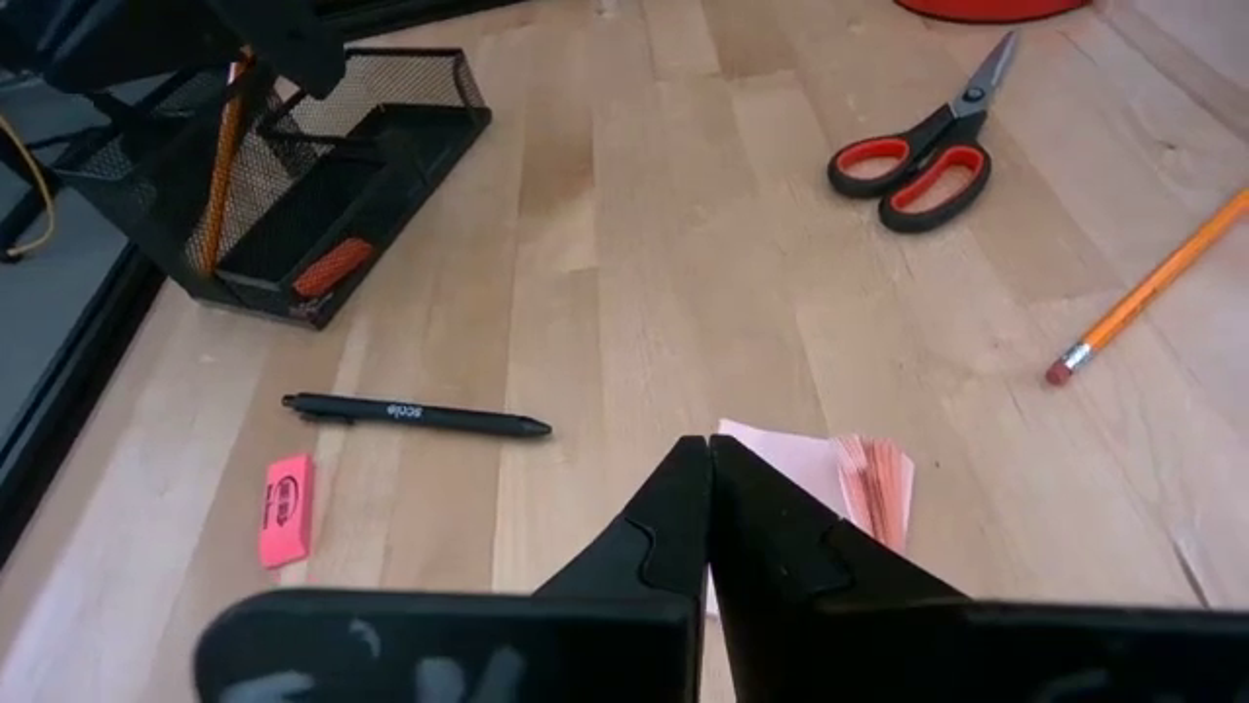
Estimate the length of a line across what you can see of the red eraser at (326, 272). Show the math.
Actual span ≈ 4.9 cm
Edge pixels: (299, 294), (365, 243)
Apparent span = √((365 − 299)² + (294 − 243)²) = 83 px
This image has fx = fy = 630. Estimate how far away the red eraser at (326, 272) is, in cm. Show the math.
Depth = focal length × actual span / apparent span = 630 × 4.9 / 83 = 37.2 cm
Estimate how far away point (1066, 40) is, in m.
0.390
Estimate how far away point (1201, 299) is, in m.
0.263
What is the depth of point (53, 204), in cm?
221.8
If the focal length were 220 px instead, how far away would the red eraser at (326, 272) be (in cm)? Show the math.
Depth = focal length × actual span / apparent span = 220 × 4.9 / 83 = 13.0 cm
